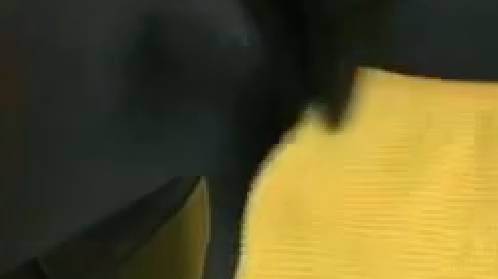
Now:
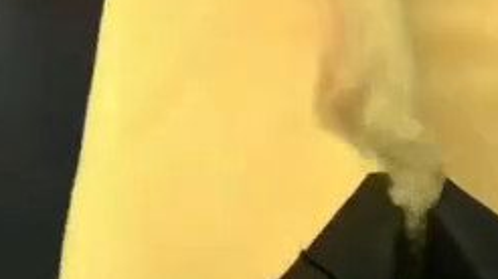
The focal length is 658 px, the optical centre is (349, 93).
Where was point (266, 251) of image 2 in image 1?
out of view
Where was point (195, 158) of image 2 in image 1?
out of view
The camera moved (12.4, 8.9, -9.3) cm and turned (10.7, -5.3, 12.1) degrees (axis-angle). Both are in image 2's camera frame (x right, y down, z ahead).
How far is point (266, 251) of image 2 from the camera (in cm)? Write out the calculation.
Match in image 1: out of view, so can't triangulate
Depth ≈ 17.2 cm
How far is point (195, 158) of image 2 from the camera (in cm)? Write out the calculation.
Match in image 1: out of view, so can't triangulate
Depth ≈ 19.8 cm
